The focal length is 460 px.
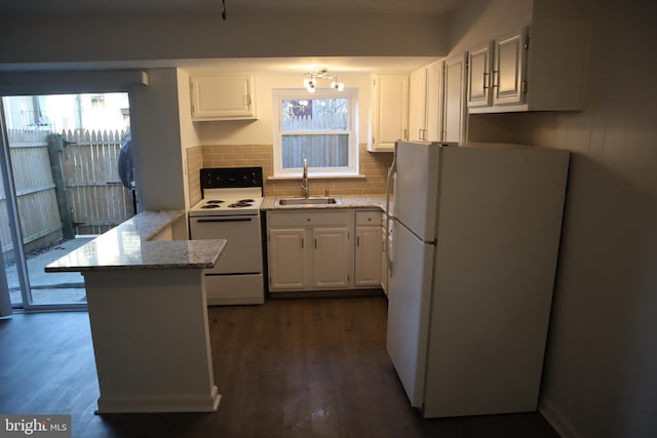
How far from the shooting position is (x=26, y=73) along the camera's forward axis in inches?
144

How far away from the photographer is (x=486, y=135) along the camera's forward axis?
10.1ft

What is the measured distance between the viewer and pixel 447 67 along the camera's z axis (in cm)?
338

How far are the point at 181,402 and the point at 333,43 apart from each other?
2.63 meters

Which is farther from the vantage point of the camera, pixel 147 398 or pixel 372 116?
pixel 372 116

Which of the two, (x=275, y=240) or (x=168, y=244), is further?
(x=275, y=240)

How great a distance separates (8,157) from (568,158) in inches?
168

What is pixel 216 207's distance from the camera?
4117mm

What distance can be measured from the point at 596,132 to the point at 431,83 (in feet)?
5.73

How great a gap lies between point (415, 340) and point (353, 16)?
2321 millimetres

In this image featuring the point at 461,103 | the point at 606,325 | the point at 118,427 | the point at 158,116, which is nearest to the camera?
the point at 606,325

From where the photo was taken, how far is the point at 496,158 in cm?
231

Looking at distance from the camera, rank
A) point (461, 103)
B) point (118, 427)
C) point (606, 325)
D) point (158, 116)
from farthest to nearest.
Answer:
point (158, 116)
point (461, 103)
point (118, 427)
point (606, 325)

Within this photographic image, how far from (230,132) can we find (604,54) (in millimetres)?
3368

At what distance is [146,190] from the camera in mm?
3900

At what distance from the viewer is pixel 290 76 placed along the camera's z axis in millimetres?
4527

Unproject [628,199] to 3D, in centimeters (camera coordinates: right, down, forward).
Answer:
(129, -8, 197)

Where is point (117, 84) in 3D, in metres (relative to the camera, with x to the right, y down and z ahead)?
(-1.72, -1.10, 3.72)

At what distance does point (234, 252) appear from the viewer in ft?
13.4

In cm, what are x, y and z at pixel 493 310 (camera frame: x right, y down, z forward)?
(90, 50, 248)

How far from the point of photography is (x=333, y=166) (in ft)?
16.0

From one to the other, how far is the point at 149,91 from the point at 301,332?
233 cm

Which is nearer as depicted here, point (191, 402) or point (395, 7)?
point (191, 402)
